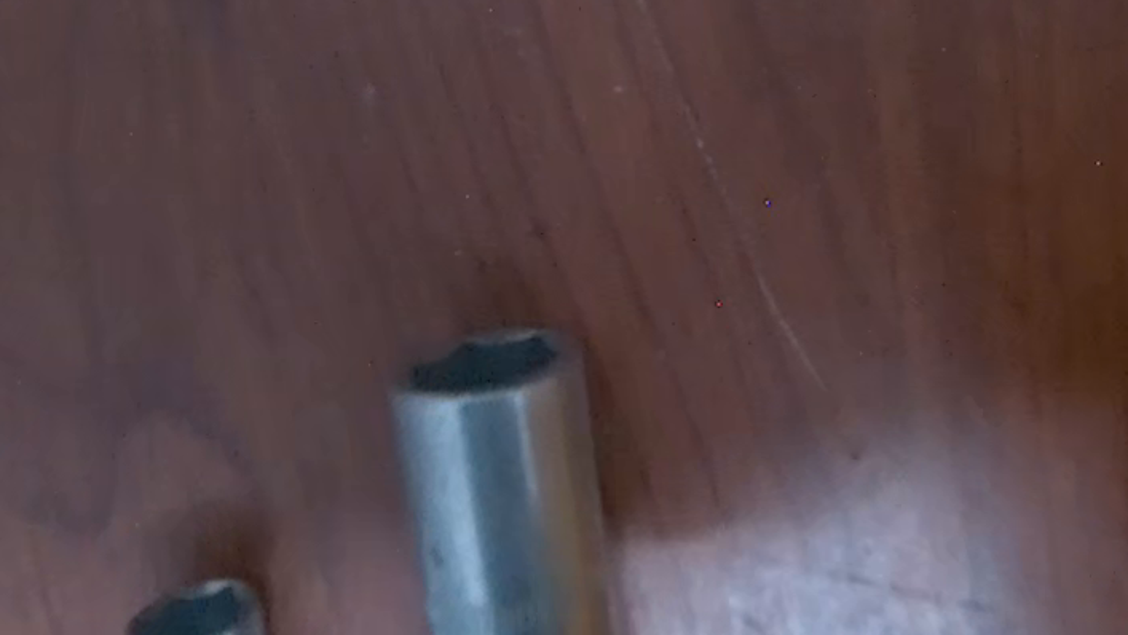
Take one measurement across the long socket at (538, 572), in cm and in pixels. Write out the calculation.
Real size ≈ 1.9 cm
Opposite edges: (425, 592), (603, 562)
Apparent size = √((603 − 425)² + (592 − 562)²) = 181 px
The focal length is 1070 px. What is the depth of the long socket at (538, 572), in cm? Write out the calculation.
Depth = focal length × real size ÷ apparent size = 1070 × 1.9 ÷ 181 = 11.2 cm
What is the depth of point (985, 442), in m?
0.12
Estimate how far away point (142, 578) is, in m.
0.13
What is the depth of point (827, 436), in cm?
12.3
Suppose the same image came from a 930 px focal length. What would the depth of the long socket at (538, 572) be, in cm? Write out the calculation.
Depth = focal length × real size ÷ apparent size = 930 × 1.9 ÷ 181 = 9.8 cm
